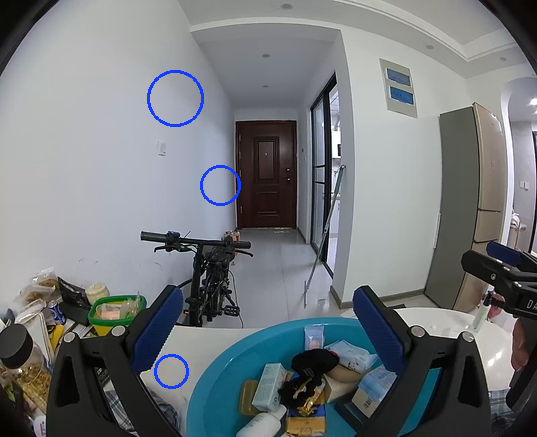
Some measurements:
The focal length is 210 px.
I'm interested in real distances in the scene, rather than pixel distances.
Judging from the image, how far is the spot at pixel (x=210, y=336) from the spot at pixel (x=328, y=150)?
2.35 metres

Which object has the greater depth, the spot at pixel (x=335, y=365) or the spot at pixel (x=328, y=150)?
the spot at pixel (x=328, y=150)

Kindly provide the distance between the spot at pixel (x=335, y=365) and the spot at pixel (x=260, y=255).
2.56 metres

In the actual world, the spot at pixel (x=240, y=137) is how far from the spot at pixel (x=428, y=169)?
3.32 metres

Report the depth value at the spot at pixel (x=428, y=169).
1.32 metres

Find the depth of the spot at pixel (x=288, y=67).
2.18 metres

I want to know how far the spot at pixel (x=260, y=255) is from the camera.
2.77 metres

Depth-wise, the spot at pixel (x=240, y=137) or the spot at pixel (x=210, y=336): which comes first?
the spot at pixel (x=210, y=336)

